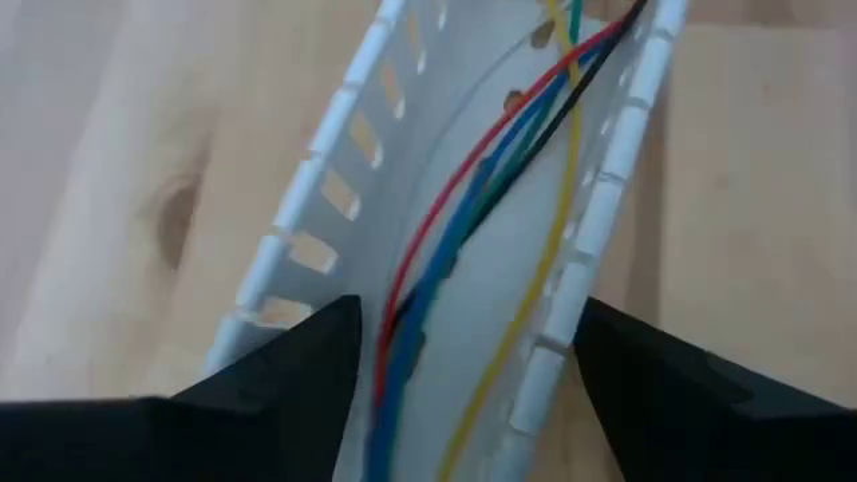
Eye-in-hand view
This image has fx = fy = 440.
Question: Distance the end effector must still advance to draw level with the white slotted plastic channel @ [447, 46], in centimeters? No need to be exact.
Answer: 4 centimeters.

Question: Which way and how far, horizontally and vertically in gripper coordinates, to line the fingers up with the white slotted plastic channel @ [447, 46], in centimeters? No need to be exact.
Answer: Left 1 centimeter; up 7 centimeters.

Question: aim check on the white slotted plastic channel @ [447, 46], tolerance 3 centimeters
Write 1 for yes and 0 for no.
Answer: 0

